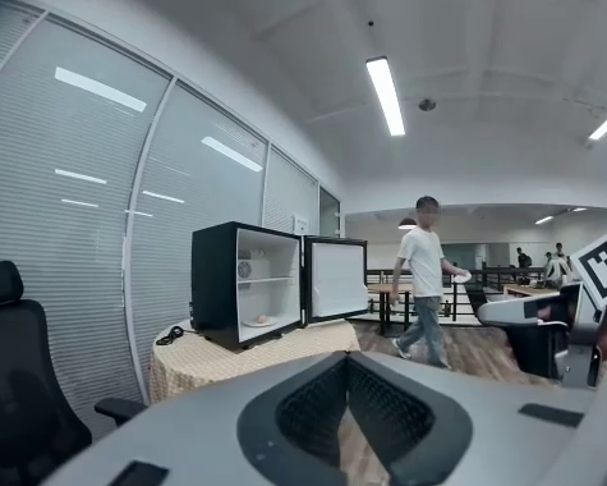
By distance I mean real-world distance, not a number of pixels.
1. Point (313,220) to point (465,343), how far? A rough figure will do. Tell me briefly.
The estimated distance from point (465,343) to point (313,220) is 2.7 m.
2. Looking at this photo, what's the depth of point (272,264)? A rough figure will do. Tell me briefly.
Point (272,264) lies at roughly 1.1 m from the camera.
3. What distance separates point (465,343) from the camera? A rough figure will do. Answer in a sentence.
Seen from the camera, point (465,343) lies at a depth of 1.8 m.
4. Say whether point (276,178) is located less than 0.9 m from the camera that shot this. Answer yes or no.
No
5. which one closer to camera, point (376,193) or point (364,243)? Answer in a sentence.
Comparing point (376,193) with point (364,243), the nearer to the camera is point (364,243).
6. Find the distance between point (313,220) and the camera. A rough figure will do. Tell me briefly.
Point (313,220) appears at a camera distance of 2.7 m.
